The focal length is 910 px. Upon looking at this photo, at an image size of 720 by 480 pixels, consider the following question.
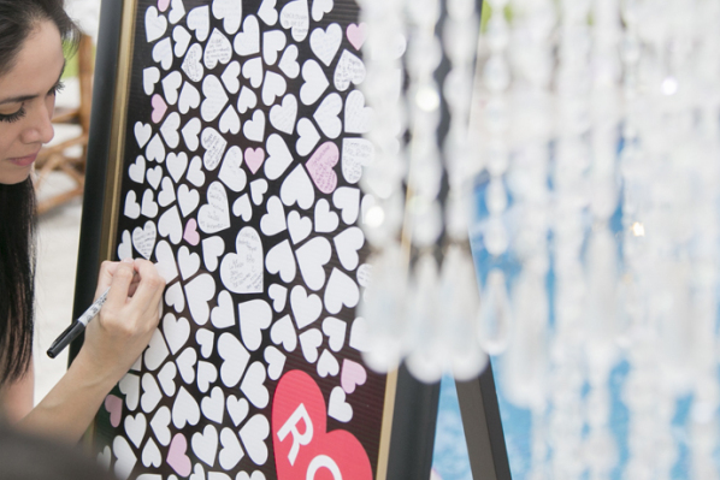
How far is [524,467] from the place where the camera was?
3.13 m

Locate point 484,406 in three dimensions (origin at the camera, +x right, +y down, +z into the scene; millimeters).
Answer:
(153, 203, 1121)

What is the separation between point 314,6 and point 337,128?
151 millimetres

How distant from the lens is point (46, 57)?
1297 mm

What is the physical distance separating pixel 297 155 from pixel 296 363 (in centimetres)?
26

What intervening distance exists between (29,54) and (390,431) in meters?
0.74

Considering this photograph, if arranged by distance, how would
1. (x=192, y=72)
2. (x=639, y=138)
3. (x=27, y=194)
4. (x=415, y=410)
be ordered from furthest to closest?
(x=27, y=194) > (x=192, y=72) > (x=415, y=410) > (x=639, y=138)

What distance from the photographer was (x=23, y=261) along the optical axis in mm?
1523

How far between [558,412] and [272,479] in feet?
1.57

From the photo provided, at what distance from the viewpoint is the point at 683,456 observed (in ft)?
9.76

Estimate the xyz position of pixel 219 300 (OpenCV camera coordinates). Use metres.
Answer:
(-0.19, 0.08, 1.22)

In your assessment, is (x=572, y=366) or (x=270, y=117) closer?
(x=572, y=366)

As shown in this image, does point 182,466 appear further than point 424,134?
Yes

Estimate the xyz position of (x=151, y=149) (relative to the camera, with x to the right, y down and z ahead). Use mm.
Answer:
(-304, -132, 1312)

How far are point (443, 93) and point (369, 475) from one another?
440 mm

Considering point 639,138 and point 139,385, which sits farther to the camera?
point 139,385

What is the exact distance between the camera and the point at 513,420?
3.36 meters

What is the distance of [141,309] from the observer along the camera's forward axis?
1264mm

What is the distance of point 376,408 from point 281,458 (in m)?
0.19

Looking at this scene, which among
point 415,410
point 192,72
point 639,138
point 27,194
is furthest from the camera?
point 27,194

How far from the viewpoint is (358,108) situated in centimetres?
103

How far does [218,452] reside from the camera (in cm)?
123

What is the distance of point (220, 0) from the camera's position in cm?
120
